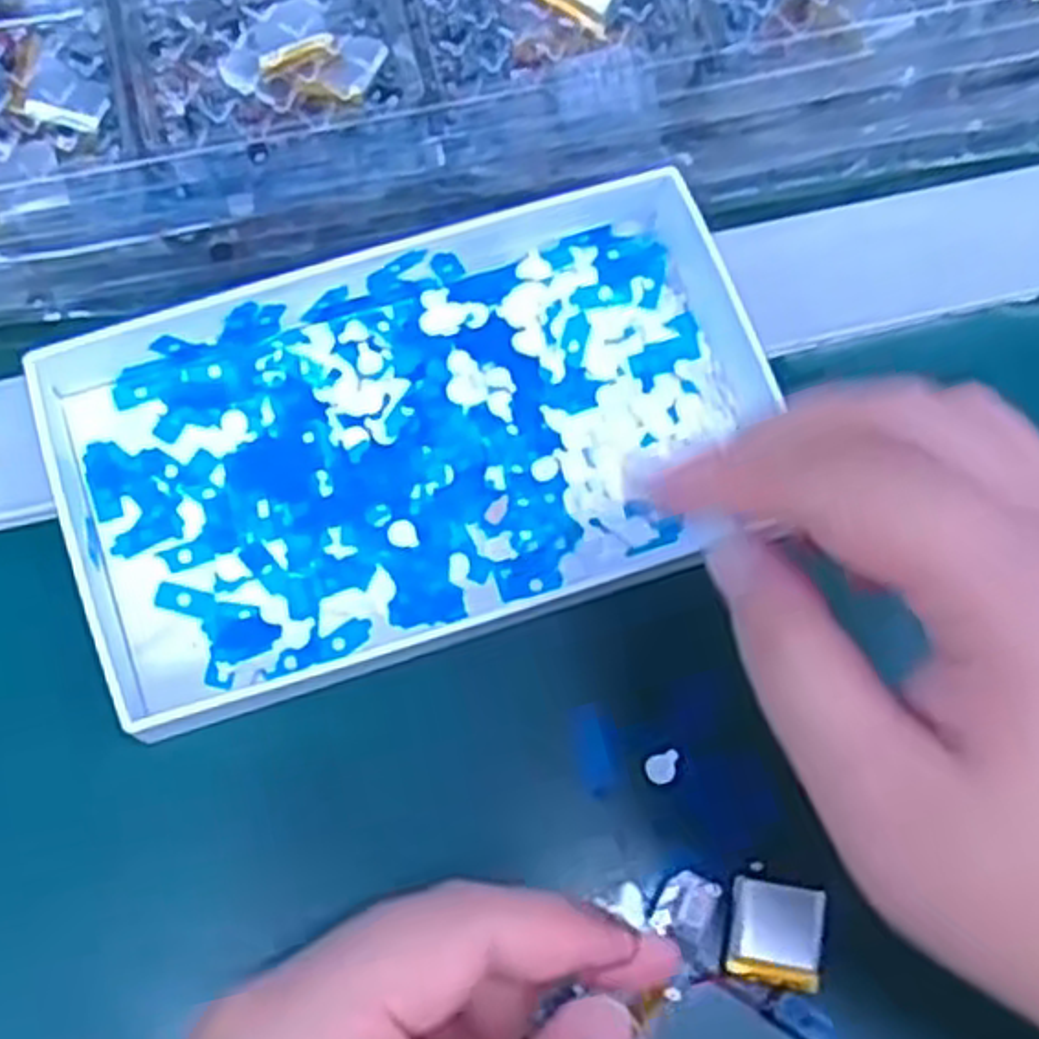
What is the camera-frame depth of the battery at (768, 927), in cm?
27.8
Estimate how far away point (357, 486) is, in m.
0.289
